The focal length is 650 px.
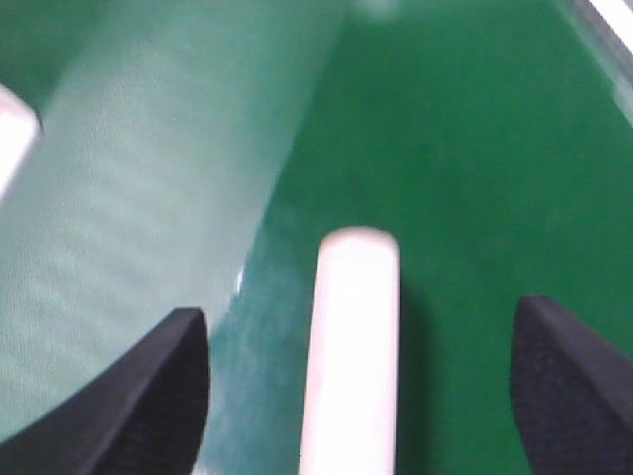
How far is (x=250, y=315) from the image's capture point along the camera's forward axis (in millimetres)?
367

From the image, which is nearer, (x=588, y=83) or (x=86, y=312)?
(x=86, y=312)

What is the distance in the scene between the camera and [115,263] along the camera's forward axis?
387mm

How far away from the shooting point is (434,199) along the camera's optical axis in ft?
1.27

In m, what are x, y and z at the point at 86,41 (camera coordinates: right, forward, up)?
(-0.161, 0.461, 0.138)

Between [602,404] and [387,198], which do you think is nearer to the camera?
[602,404]

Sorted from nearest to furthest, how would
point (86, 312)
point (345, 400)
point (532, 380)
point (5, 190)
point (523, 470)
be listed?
point (532, 380)
point (345, 400)
point (523, 470)
point (86, 312)
point (5, 190)

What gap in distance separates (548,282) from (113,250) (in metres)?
0.25

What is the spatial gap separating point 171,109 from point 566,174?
25.5 cm

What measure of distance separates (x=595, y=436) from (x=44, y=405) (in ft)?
1.08

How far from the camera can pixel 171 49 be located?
452mm

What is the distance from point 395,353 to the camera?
0.29 meters

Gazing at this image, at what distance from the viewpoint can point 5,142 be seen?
0.42 metres

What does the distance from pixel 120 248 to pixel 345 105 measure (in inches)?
6.48

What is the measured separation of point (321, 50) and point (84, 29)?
0.17 metres

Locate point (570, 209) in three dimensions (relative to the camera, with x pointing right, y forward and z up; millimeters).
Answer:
(150, 378, 16)

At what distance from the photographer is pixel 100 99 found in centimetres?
43.8

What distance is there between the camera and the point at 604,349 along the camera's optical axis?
0.09 m

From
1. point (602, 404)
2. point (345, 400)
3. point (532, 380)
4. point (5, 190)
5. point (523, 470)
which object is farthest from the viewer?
point (5, 190)

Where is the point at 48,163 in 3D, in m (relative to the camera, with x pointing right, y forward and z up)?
(-0.168, 0.419, 0.047)

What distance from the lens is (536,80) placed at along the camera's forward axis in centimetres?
41.8

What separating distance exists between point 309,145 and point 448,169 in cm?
8.8

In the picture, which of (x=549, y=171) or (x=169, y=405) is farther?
(x=549, y=171)
